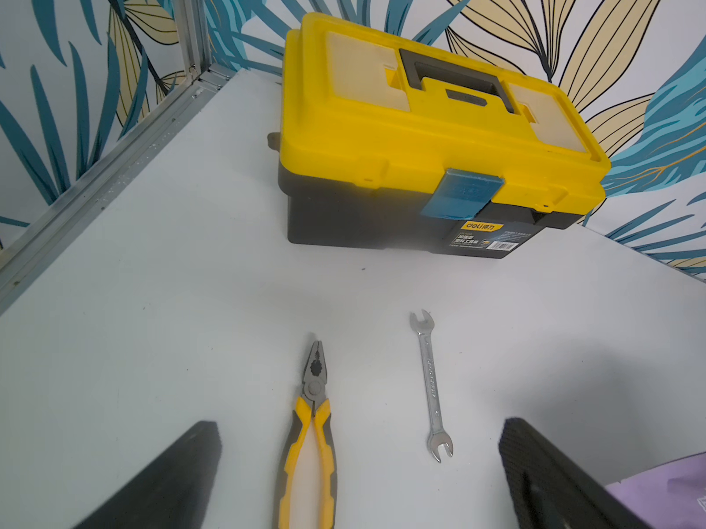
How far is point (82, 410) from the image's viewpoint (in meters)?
0.245

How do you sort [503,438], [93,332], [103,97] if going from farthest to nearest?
[103,97]
[93,332]
[503,438]

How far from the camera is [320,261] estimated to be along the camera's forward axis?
1.211 ft

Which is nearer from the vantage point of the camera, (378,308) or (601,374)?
(378,308)

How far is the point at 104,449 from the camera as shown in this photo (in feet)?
0.780

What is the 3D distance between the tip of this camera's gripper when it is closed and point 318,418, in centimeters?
19.8

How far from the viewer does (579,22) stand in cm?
37.0

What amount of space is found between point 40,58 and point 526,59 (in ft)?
1.883

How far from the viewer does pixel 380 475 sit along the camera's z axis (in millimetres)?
279

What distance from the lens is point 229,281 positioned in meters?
0.327

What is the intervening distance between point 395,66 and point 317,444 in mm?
342

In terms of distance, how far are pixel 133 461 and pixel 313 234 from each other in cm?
24.6

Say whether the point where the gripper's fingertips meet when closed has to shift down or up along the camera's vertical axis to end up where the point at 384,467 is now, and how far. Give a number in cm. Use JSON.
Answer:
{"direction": "down", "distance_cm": 13.2}

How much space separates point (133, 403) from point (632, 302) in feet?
2.344

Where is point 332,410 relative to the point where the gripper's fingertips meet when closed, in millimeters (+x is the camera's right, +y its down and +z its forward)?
(-22, 85, 199)

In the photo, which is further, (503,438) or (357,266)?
(357,266)

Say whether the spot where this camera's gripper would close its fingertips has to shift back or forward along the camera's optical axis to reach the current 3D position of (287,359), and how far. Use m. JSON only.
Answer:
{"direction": "forward", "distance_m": 0.209}

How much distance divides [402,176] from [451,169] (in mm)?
46

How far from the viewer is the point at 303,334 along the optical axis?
32.2 cm

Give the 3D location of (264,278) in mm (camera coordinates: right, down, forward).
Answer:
(-100, 15, 340)

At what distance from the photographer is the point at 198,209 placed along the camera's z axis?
35.8 cm

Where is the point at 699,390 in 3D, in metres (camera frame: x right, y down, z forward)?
(0.536, 0.182, 0.446)

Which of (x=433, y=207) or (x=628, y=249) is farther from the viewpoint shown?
(x=628, y=249)

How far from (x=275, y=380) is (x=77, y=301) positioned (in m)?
0.196

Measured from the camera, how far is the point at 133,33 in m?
0.394

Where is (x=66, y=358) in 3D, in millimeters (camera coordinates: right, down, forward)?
(-244, 75, 258)

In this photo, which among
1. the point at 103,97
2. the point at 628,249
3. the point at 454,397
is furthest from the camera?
the point at 628,249
